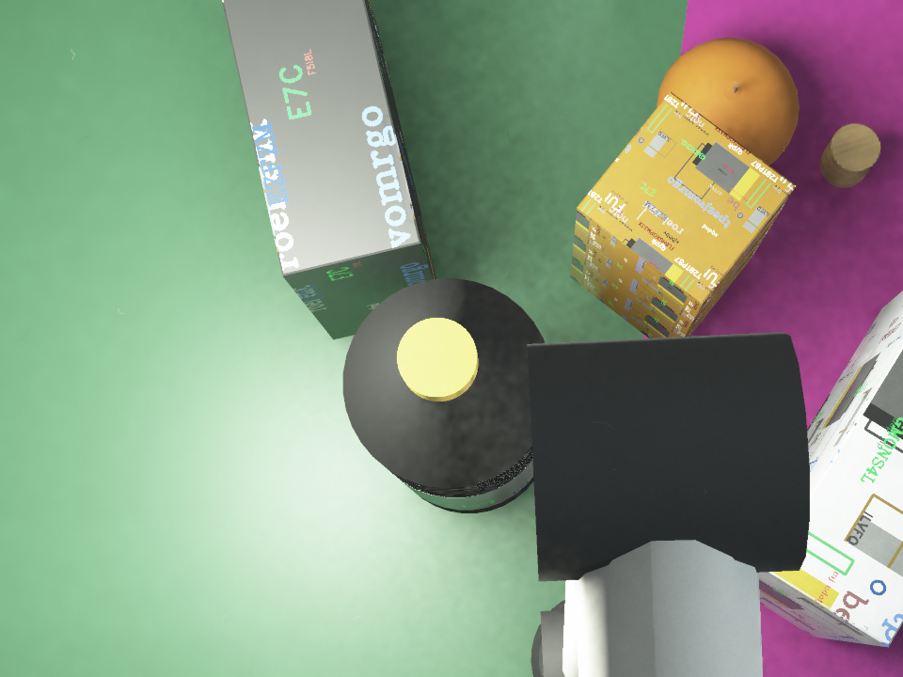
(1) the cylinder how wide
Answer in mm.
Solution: 25 millimeters
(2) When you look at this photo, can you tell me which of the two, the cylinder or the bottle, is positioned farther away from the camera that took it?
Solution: the cylinder
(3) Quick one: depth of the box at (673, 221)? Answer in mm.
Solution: 814 millimeters
